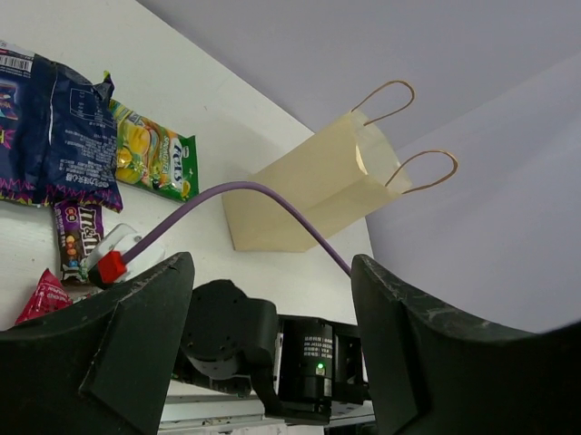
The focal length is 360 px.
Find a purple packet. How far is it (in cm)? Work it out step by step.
Location: (79, 222)
Edges: (77, 203), (84, 284)
Apparent size = √((84 - 77)² + (284 - 203)²) = 81 px
Physical size ≈ 10.0 cm
Distance from the camera = focal length · physical size / apparent size = 360 · 10.0 / 81 = 44.4 cm
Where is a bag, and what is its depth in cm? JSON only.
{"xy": [343, 172], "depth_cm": 50.3}
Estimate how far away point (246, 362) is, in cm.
25.8
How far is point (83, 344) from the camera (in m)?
0.07
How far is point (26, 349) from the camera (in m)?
0.06
